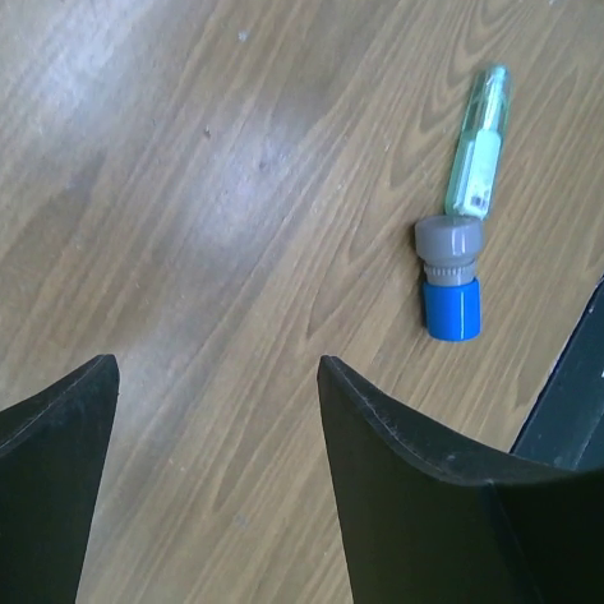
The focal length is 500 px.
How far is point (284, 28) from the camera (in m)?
0.227
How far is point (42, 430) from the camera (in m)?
0.094
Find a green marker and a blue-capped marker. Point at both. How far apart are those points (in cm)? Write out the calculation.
Green marker: pixel (474, 170), depth ≈ 26.7 cm
Blue-capped marker: pixel (448, 240), depth ≈ 24.8 cm
Offset in the image plane ≈ 4.6 cm
Depth offset = 26.7 - 24.8 = 1.9 cm
Total distance = sqrt(offset in the image plane^2 + depth offset^2) = sqrt(4.6^2 + 1.9^2) = 5.0 cm
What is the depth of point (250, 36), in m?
0.222
